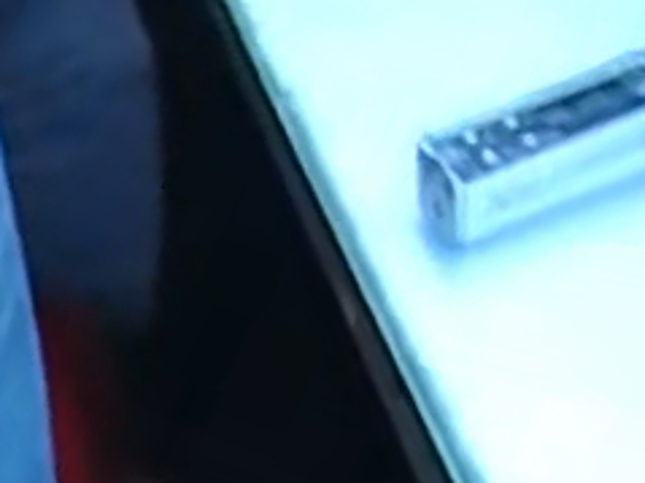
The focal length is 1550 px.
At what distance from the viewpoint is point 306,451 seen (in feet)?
3.237

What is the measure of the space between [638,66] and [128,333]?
19.62 inches

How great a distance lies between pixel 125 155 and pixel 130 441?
0.844 ft

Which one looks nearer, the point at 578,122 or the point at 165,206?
the point at 578,122

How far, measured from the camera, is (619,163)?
53.1cm

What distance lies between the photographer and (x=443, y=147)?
51.1cm

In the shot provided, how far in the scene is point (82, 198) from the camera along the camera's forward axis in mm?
897

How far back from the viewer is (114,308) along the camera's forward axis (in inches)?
37.39

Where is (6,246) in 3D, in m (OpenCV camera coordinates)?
(-0.111, 0.002, 0.547)

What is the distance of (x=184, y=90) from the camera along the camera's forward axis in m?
0.788

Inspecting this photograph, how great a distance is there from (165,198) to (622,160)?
0.382 m

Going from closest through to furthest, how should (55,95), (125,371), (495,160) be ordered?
(495,160) → (55,95) → (125,371)

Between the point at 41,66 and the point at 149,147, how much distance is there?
0.087 m

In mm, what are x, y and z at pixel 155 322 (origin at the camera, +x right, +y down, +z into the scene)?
(-102, 49, 943)

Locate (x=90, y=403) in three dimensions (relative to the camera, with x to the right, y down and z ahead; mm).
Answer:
(-153, 107, 1022)

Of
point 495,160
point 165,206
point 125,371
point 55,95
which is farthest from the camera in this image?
point 125,371

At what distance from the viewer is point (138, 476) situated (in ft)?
3.454

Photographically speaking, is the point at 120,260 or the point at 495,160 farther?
the point at 120,260

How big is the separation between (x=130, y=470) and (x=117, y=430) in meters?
0.039

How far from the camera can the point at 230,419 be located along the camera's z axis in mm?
985

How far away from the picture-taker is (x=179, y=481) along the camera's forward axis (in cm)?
104.5

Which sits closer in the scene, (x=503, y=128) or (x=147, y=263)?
(x=503, y=128)

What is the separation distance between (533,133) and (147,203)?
1.289 feet
